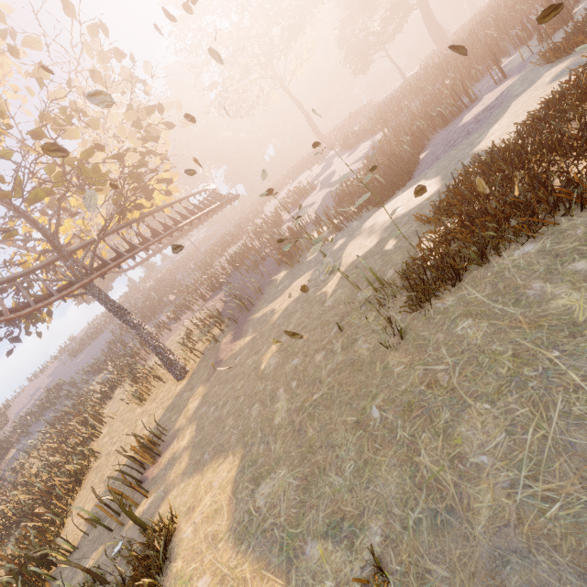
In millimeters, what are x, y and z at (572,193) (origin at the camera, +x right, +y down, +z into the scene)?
(3691, -1315, 3879)

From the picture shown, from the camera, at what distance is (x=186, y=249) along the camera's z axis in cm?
6538

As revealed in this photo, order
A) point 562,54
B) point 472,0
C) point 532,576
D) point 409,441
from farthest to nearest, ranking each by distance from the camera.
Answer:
point 472,0
point 562,54
point 409,441
point 532,576

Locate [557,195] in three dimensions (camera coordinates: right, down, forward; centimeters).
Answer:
(377, -140, 420)

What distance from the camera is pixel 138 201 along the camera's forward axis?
18.0 meters

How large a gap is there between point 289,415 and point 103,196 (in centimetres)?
1346

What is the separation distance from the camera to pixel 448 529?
265 cm

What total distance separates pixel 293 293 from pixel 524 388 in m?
9.93

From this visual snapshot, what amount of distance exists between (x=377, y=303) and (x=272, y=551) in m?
4.44

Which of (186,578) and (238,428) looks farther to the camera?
(238,428)

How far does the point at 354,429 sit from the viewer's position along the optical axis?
13.8ft

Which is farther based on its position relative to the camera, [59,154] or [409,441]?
[59,154]

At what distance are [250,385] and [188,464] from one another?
8.06 feet

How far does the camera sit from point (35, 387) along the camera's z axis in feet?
153

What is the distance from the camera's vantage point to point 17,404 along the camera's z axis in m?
44.6

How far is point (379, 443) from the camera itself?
375cm

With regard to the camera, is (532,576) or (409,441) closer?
(532,576)

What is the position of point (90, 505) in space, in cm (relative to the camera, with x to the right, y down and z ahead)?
(-791, 827, 1143)

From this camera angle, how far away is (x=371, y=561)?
291cm

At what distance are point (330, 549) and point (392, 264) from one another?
555cm

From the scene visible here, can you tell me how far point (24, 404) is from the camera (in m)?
42.0

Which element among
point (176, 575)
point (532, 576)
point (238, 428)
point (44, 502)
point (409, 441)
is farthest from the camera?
point (44, 502)

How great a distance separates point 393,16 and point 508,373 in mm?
49241
